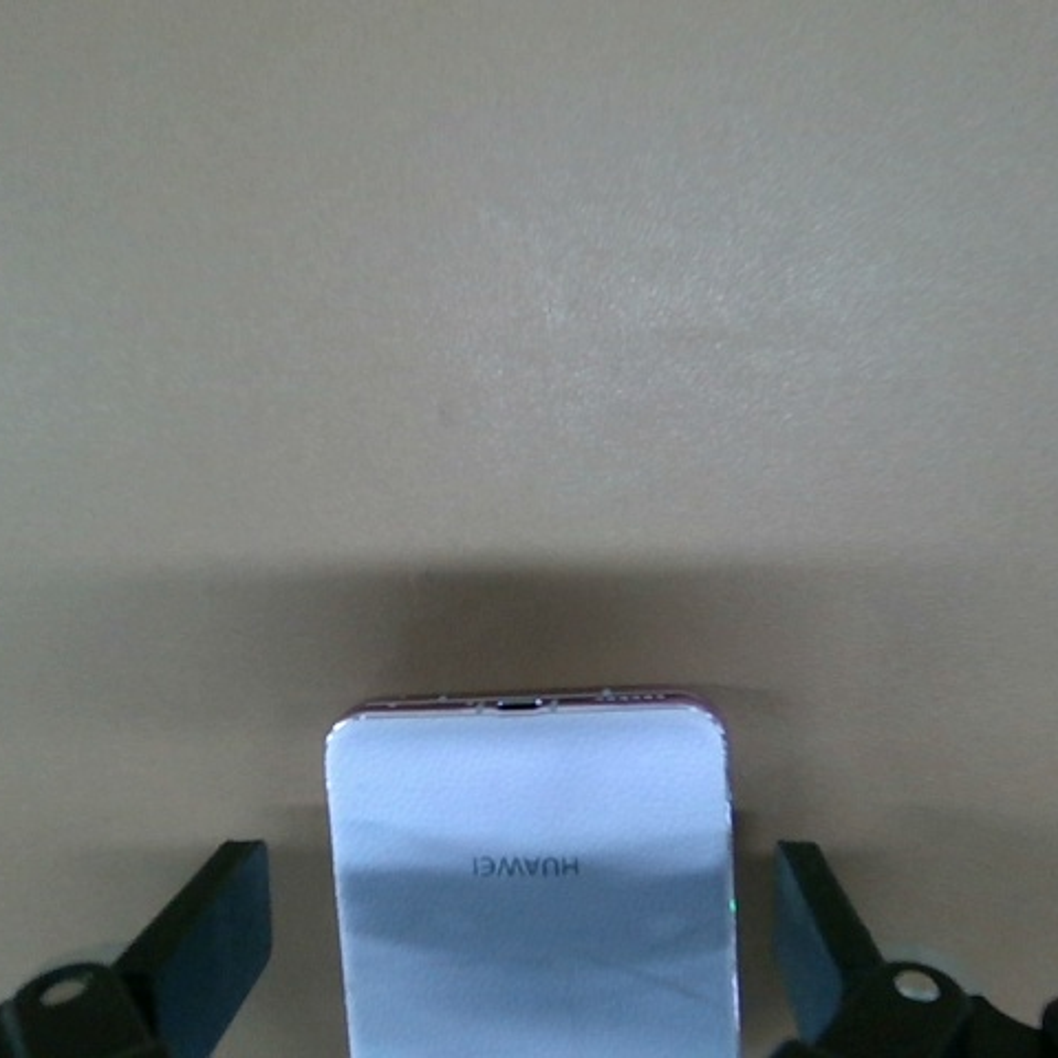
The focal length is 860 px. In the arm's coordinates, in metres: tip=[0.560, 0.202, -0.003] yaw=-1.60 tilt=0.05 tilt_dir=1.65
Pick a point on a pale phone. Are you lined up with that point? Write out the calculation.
Pale phone: at (527, 880)
Going straight down, the gripper lands at: (522, 861)
Error right in the image ≈ 0.002 m
Error up in the image ≈ 0.001 m
Image right, in the arm's axes = (cos(yaw), sin(yaw)) = (cos(-1.60), sin(-1.60)) = (-0.029, -1.000)
Image up, in the arm's axes = (-sin(yaw), cos(yaw)) = (1.000, -0.029)
Move = error right × image right + error up × image up = 0.002 × (-0.029, -1.000) + 0.001 × (1.000, -0.029) = (0.001, -0.002) m
Target = tip + move = (0.560, 0.202) + (0.001, -0.002) = (0.561, 0.200) m
Length of the move = √(0.001² + (-0.002)²) = 0.002 m
Lined up (within 0.02 m)? 0.002 < 0.02, so yes
